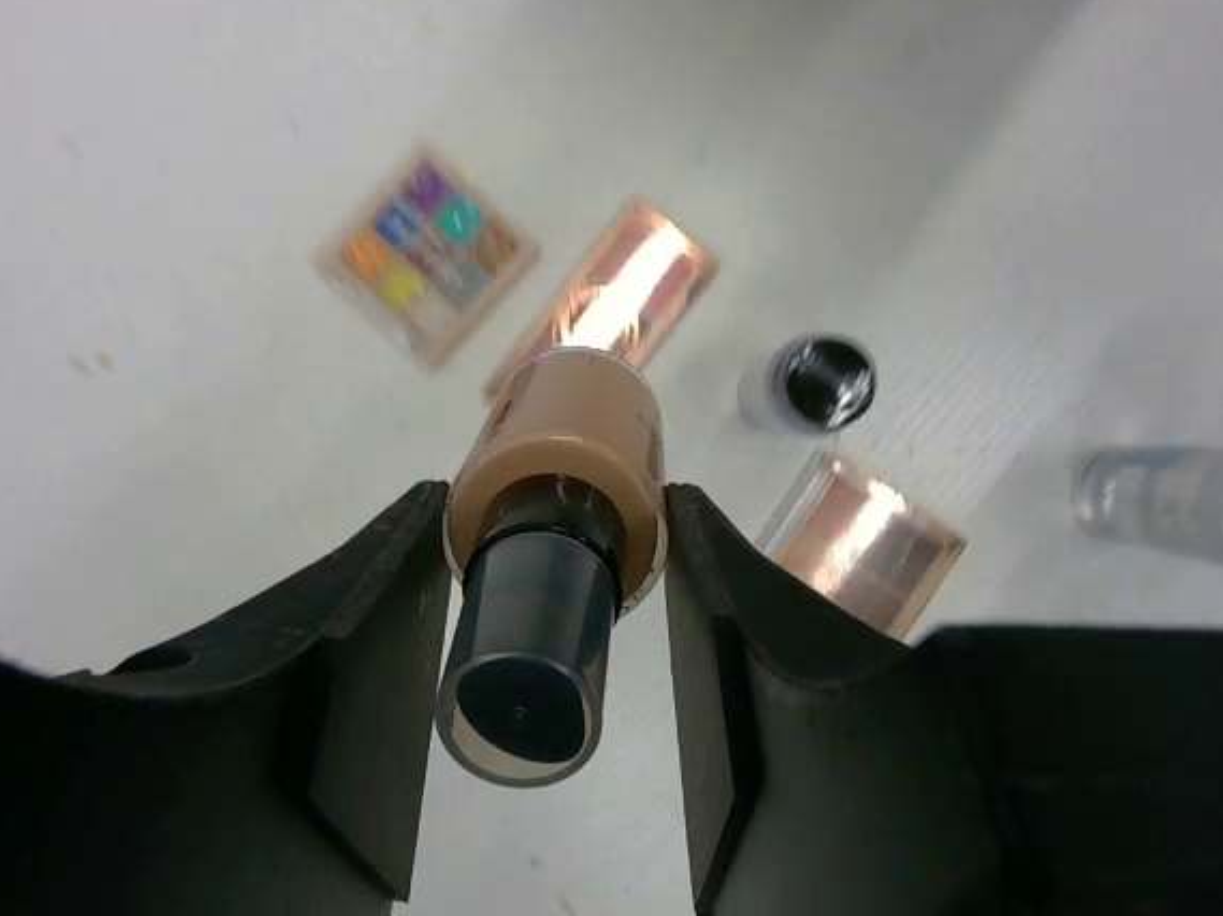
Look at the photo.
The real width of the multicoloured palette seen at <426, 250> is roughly 7.0 centimeters.
